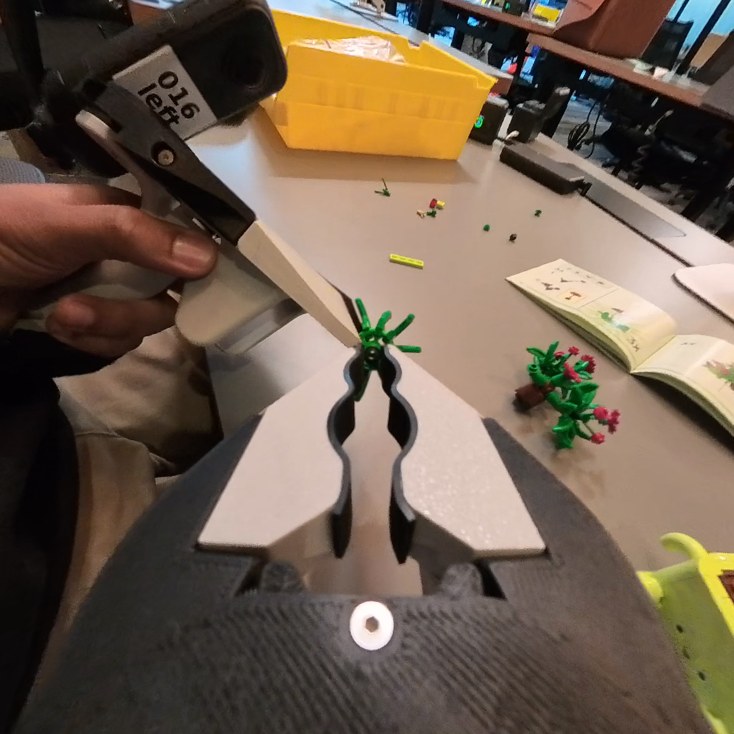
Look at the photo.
Of the yellow bin at pixel [376, 101] and the open instruction booklet at pixel [666, 345], the more distant from the viewpoint is the yellow bin.
The distance of the brown pot at pixel [531, 396] from the yellow bin at pixel [376, 101] is about 0.421m.
The depth at the green stem at pixel [378, 334] is 0.157m.
From the lens, the point at [486, 179] is about 0.533m away.
The range from the camera to the brown pot at pixel [531, 396] is 0.230m.
The point at [290, 182] sits 0.402m from the camera.
The point at [710, 321] sits 0.374m from the camera.
